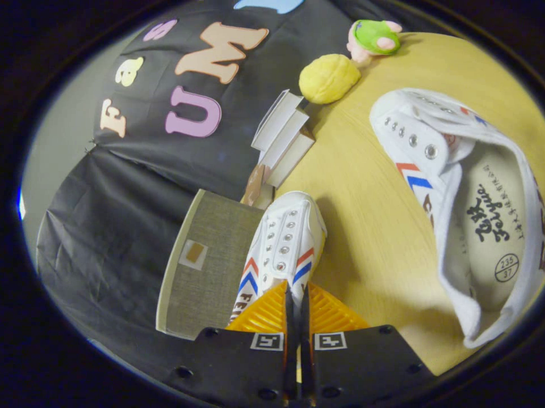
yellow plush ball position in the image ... (x=329, y=77)
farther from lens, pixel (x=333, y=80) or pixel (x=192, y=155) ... pixel (x=192, y=155)
